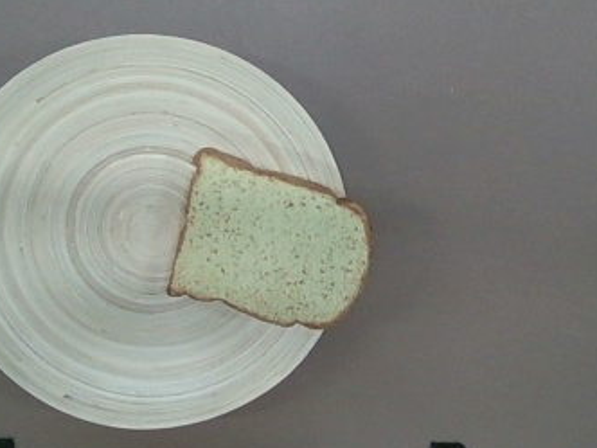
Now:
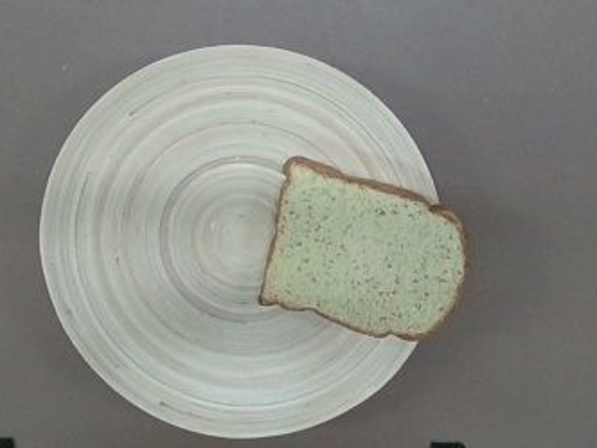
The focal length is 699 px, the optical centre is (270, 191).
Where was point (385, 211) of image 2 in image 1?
[294, 203]
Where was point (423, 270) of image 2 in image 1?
[329, 261]
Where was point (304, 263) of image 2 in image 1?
[213, 254]
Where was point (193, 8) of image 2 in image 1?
out of view
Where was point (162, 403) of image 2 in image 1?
[67, 396]
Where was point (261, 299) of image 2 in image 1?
[170, 290]
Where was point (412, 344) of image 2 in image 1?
[318, 332]
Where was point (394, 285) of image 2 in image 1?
[301, 275]
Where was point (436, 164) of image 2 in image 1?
[342, 158]
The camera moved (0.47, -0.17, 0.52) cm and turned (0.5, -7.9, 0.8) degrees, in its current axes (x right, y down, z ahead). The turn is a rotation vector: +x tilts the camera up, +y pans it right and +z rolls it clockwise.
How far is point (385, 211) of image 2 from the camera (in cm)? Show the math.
Match in image 1: (294, 203)
Lens distortion: small
Corrected for the turn = (294, 203) rotated by (-0.5, 7.9, -0.8) degrees = (392, 208)
Parallax in x = 392 − 385 = 7 px, too small to triangulate
Depth ≈ 49.3 cm
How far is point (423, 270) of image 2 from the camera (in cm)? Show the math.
Match in image 1: (329, 261)
Lens distortion: small
Corrected for the turn = (329, 261) rotated by (-0.5, 7.9, -0.8) degrees = (429, 267)
Parallax in x = 429 − 423 = 6 px, too small to triangulate
Depth ≈ 49.2 cm
